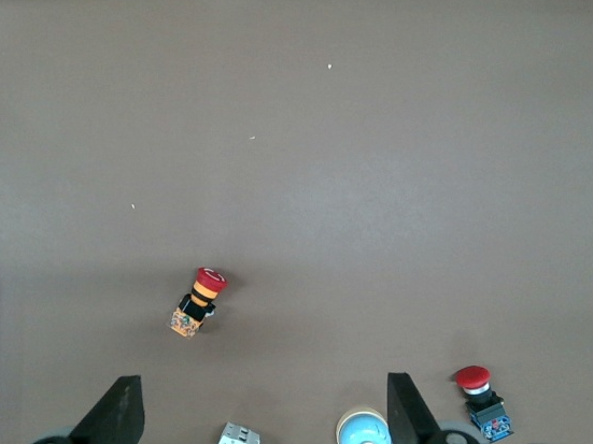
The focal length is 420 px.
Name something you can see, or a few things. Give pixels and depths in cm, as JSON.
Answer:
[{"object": "red push button", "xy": [481, 394], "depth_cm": 46.7}]

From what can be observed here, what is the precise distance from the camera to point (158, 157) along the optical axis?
506mm

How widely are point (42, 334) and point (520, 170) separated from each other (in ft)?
2.015

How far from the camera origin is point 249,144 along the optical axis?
19.93 inches

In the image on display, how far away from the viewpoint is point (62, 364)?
49.6cm

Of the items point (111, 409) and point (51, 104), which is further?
point (51, 104)

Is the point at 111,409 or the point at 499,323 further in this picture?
the point at 499,323

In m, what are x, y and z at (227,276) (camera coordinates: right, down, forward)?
(-0.083, 0.066, 0.501)

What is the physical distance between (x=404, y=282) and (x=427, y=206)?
0.095m

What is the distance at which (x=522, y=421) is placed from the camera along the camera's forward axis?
19.46 inches

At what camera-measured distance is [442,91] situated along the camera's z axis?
1.668 ft

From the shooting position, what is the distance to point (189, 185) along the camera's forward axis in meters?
0.504

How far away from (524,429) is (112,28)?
2.298ft

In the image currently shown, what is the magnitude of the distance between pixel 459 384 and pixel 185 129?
0.445 m

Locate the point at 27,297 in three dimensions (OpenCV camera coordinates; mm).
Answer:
(-329, 92, 499)

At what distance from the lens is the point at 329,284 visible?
1.641ft

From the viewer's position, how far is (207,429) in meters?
0.494
